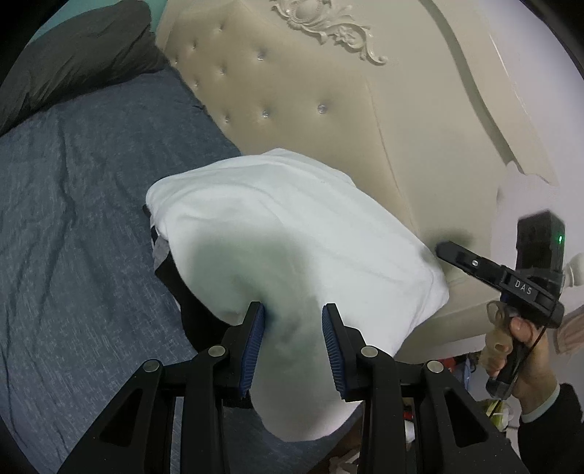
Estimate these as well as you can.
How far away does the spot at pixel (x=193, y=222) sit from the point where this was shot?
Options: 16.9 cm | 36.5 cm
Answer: 16.9 cm
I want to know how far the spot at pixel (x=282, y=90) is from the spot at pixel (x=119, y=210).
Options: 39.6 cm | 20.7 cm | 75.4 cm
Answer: 39.6 cm
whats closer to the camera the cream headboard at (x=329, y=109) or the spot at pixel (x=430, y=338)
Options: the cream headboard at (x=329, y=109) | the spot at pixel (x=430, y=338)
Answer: the cream headboard at (x=329, y=109)
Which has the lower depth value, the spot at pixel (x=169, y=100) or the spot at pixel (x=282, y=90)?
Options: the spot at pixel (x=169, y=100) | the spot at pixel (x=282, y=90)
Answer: the spot at pixel (x=282, y=90)
